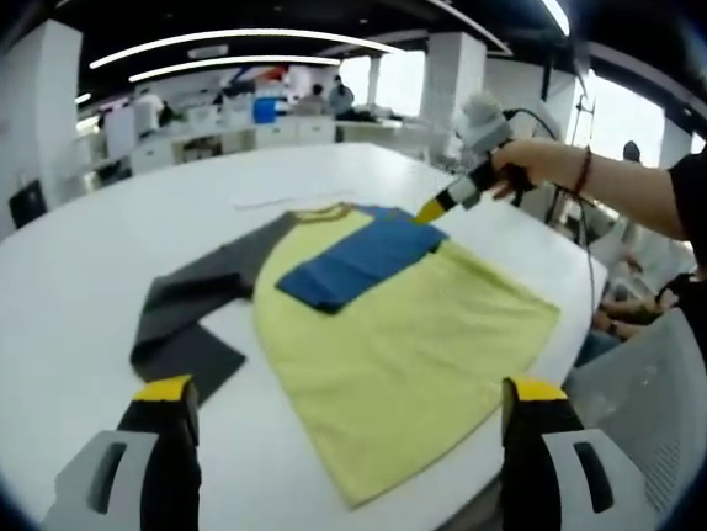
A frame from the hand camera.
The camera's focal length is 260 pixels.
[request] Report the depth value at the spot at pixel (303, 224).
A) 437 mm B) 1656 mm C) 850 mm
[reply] A
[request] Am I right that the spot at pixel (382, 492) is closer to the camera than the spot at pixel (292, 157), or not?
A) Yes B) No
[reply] A
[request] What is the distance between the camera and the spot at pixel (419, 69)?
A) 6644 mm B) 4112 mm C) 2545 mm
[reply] B
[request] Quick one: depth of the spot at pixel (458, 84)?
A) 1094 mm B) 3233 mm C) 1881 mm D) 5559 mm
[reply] B
